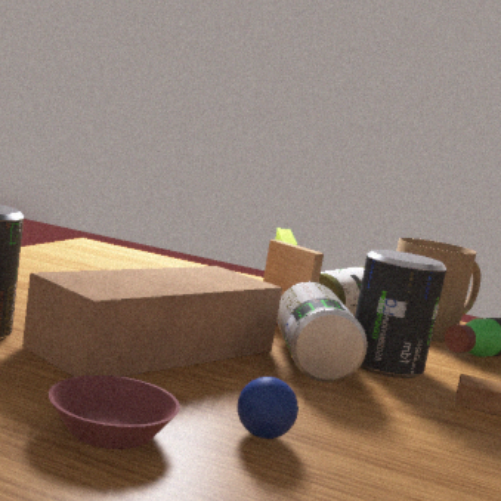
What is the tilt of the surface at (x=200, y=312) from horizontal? approx. 90°
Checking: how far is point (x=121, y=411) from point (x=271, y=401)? approx. 103 mm
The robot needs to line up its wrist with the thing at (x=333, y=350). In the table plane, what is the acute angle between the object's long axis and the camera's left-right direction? approx. 85°
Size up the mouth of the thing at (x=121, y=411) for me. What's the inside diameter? approx. 80 mm
